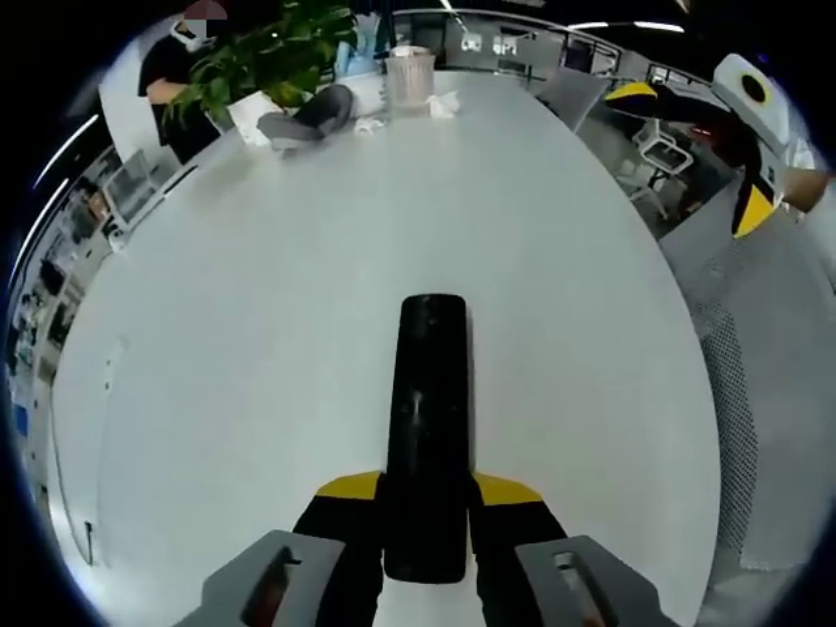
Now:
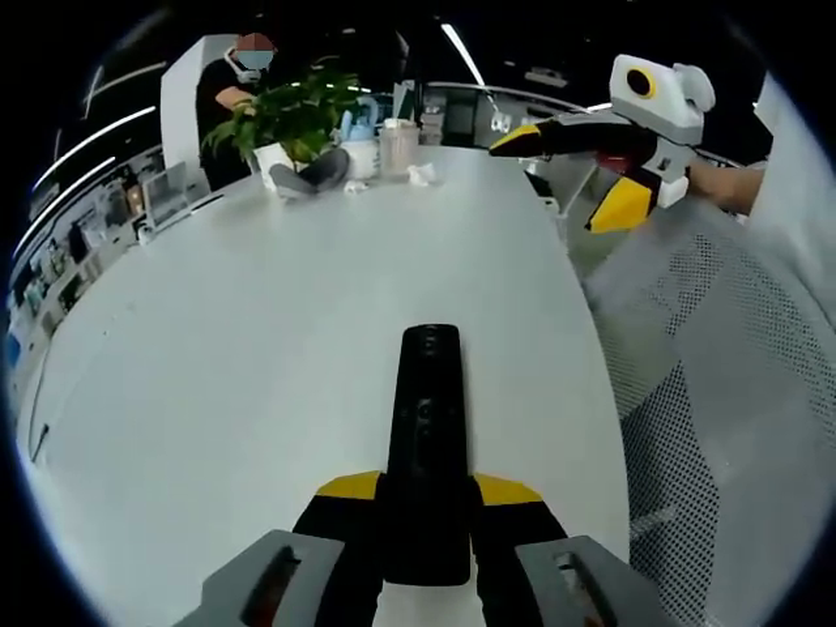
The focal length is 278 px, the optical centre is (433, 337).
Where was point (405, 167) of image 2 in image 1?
[423, 98]
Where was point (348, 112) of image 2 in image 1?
[343, 44]
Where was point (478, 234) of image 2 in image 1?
[545, 178]
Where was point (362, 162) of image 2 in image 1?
[367, 96]
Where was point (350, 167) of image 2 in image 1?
[354, 104]
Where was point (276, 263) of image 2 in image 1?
[317, 237]
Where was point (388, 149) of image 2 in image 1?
[398, 79]
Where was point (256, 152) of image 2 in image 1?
[231, 108]
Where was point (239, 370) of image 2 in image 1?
[350, 416]
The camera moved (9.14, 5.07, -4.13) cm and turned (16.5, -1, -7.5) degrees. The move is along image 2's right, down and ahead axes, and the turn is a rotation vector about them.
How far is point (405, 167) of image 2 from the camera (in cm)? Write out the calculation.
In image 1: (423, 98)
Lens distortion: too large to triangulate
Depth ≈ 49.3 cm
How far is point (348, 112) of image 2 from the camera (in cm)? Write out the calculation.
In image 1: (343, 44)
Lens distortion: too large to triangulate
Depth ≈ 41.0 cm
